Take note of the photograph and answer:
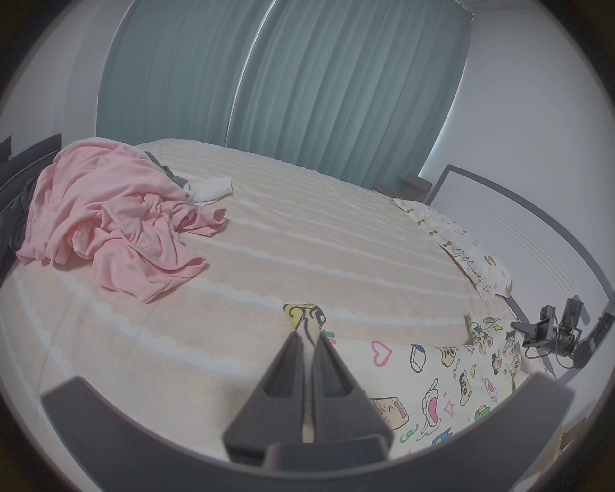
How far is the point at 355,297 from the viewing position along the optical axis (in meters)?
0.227

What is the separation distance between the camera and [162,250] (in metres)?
0.153

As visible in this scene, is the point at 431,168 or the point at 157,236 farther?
the point at 431,168

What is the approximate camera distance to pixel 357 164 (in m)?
1.264

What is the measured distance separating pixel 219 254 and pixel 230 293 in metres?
0.067

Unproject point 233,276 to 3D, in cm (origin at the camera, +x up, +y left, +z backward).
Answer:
(-3.8, 8.9, -19.0)

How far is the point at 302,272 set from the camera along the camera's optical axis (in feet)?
0.772

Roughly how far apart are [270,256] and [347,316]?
0.136m

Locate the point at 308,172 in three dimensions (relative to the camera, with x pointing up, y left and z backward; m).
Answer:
(0.416, -0.010, -0.887)

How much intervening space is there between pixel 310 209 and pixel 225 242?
0.852 feet

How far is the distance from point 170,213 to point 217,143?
119.1 cm

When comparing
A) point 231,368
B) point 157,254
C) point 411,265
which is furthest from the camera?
point 411,265

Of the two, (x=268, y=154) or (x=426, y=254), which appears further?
(x=268, y=154)

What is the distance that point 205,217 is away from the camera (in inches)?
8.77

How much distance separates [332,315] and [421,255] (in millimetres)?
411

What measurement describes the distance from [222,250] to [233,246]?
0.018 m

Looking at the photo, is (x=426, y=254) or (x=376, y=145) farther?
(x=376, y=145)

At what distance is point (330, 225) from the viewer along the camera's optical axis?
1.281 feet

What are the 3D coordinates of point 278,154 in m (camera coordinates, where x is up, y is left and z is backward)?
(0.691, 0.212, -1.153)

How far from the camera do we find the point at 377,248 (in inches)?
14.82

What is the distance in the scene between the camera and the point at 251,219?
1.004 ft

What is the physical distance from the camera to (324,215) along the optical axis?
0.437 metres

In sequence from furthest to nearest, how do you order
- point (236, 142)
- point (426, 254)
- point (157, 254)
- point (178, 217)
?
1. point (236, 142)
2. point (426, 254)
3. point (178, 217)
4. point (157, 254)
